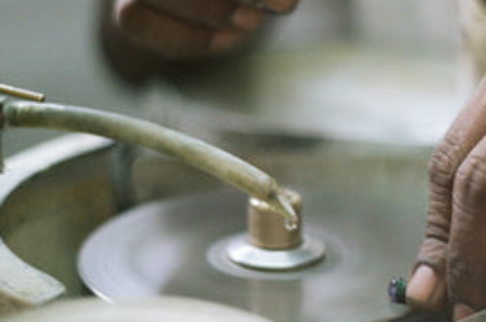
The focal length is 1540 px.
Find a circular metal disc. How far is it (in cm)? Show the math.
Pixel: (279, 298)
Endpoints: (79, 252), (410, 263)
Span in pixels = √((410 − 79)² + (263 − 252)²) = 331 px
True span ≈ 19.5 cm
Depth = focal length × true span / span in pixels = 1540 × 19.5 / 331 = 90.7 cm
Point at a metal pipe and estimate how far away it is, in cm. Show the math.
Pixel: (156, 144)
Endpoints: (6, 102), (287, 194)
Span in pixels = √((287 − 6)² + (194 − 102)²) = 296 px
True span ≈ 14.7 cm
Depth = focal length × true span / span in pixels = 1540 × 14.7 / 296 = 76.5 cm
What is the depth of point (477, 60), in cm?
96.6
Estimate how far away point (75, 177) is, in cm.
94.7
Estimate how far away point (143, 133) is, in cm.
77.5
